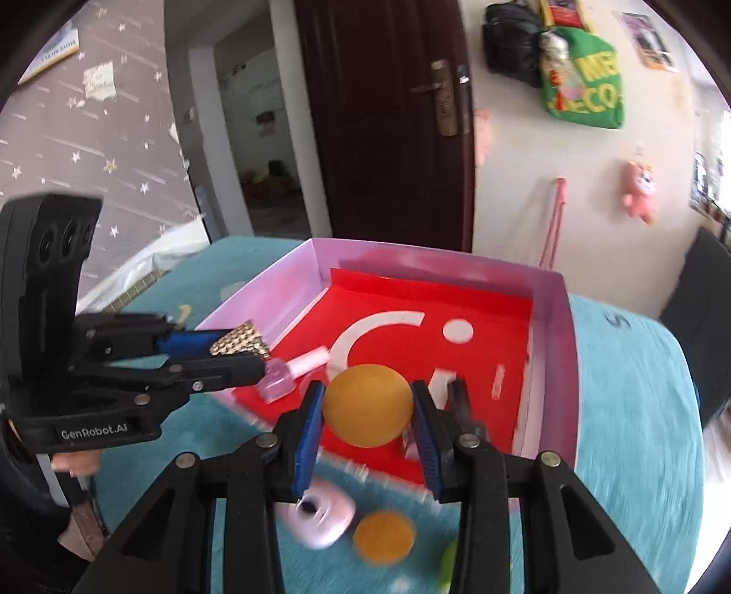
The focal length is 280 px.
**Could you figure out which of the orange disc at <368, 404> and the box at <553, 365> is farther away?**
the box

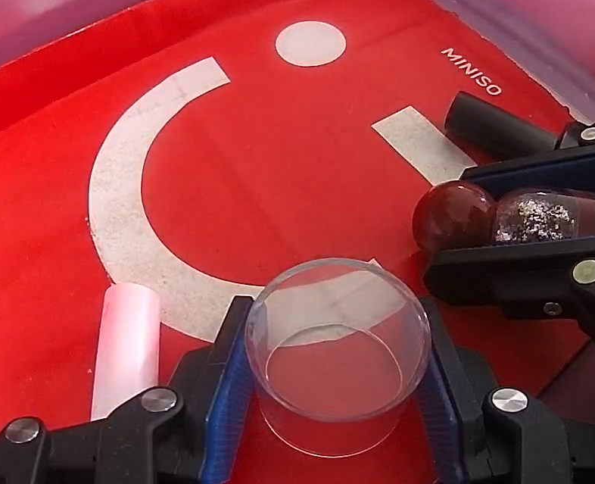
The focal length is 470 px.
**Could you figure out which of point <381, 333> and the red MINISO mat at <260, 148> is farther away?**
the red MINISO mat at <260, 148>

